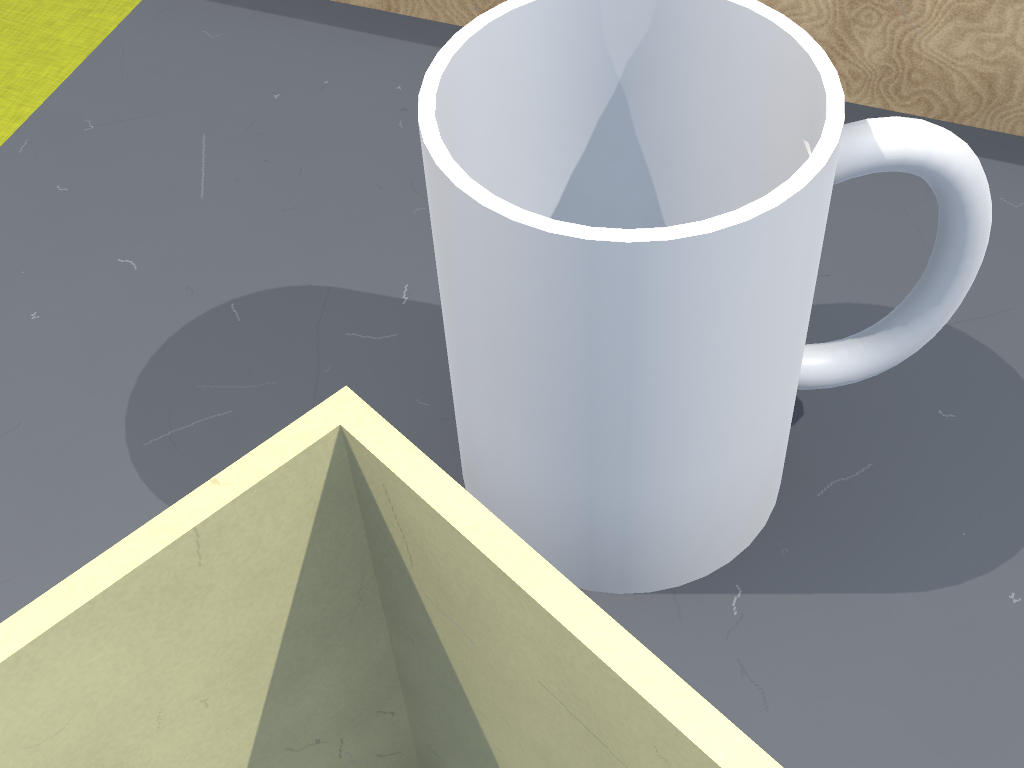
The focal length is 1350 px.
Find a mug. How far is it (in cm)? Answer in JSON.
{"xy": [660, 330], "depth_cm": 22.5}
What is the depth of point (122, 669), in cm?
16.3
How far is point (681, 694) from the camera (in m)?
0.141
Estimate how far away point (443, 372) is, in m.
0.331
